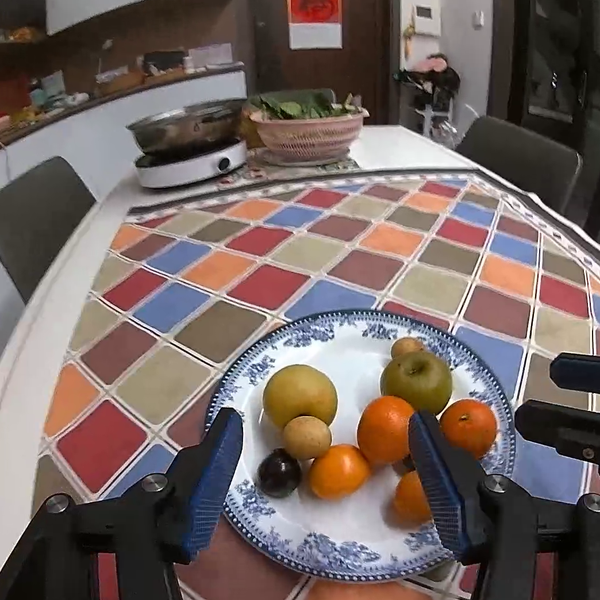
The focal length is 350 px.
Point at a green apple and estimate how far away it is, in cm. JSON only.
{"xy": [416, 377], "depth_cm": 21.6}
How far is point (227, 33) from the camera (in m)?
1.391
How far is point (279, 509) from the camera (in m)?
0.190
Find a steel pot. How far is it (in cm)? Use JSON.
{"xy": [203, 125], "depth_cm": 54.4}
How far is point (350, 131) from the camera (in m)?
0.624
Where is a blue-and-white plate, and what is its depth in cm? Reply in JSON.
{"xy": [350, 538], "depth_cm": 17.6}
